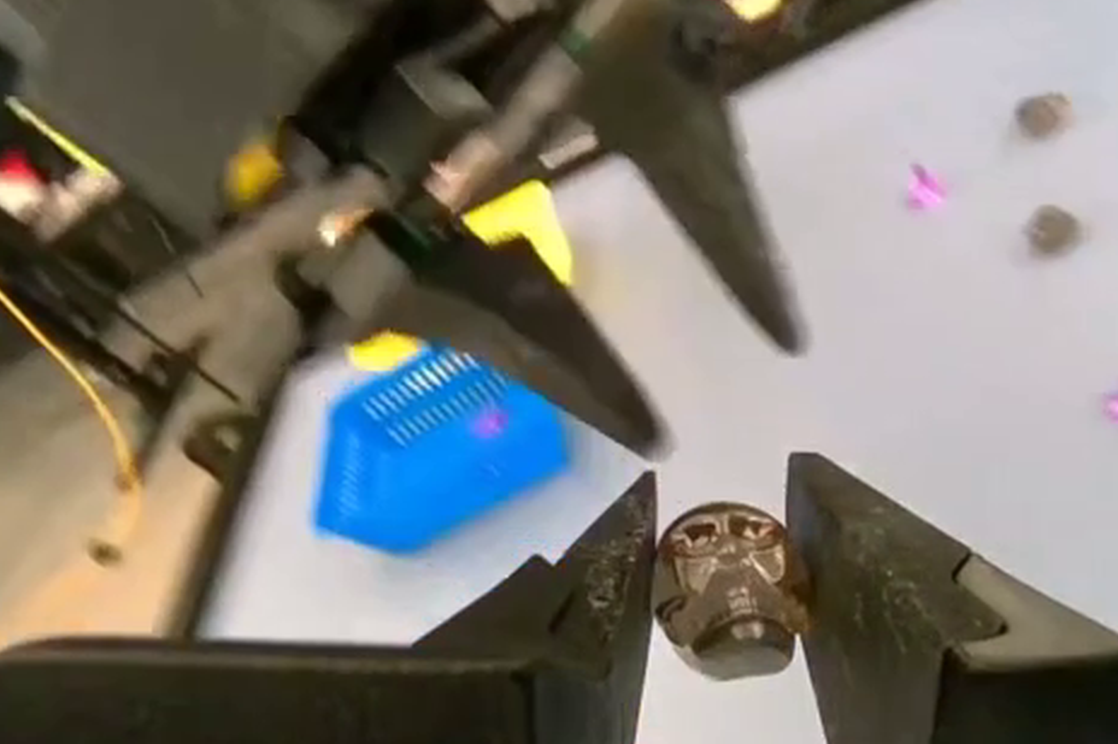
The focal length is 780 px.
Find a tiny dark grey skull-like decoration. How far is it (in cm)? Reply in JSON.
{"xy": [726, 579], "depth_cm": 8.6}
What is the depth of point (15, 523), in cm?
287.6
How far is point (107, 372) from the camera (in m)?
2.70
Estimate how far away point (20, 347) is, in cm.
410.4
